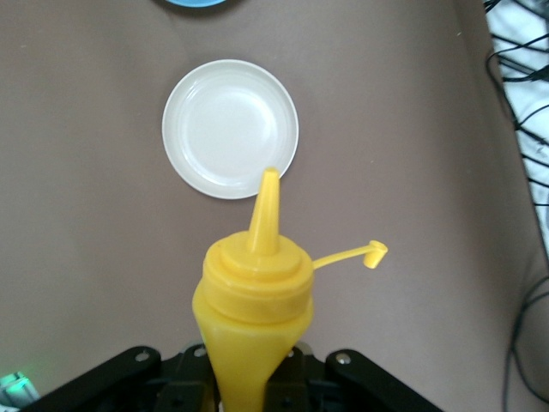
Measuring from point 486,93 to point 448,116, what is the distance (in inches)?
2.61

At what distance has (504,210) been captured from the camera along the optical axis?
0.540 m

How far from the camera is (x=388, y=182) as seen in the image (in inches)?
20.79

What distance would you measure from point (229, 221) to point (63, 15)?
38.4 cm

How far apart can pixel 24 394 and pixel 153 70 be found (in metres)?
0.616

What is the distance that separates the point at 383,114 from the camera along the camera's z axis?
0.507 m

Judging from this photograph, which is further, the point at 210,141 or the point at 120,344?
the point at 120,344

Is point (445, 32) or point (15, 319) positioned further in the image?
point (15, 319)

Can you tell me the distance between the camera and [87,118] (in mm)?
504

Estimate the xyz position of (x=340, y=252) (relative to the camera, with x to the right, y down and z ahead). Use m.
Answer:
(0.106, 0.074, 0.547)

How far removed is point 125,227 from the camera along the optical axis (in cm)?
53.9

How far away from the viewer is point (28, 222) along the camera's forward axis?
1.756 feet

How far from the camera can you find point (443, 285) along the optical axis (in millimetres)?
564

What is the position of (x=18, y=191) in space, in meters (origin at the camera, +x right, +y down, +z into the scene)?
(-0.413, -0.025, 0.525)

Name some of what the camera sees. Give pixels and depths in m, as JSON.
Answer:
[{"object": "mustard bottle", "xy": [253, 318], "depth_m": 0.099}]

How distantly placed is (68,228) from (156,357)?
0.519 m

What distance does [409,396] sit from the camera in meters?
0.094
